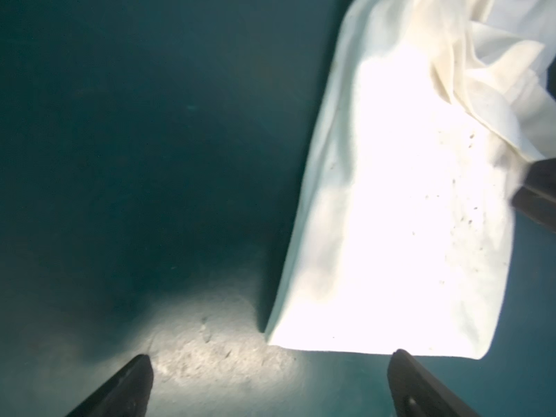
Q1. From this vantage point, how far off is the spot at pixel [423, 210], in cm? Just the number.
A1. 17.4

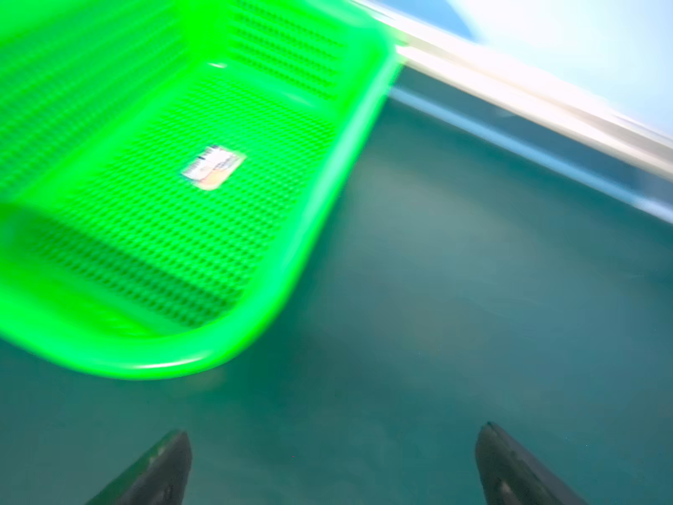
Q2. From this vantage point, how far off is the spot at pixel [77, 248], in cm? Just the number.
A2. 22.3

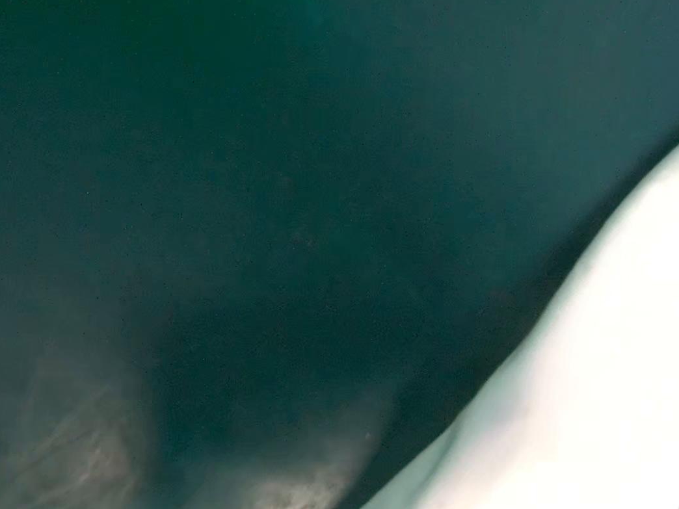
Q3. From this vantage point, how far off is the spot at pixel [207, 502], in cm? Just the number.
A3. 11.8

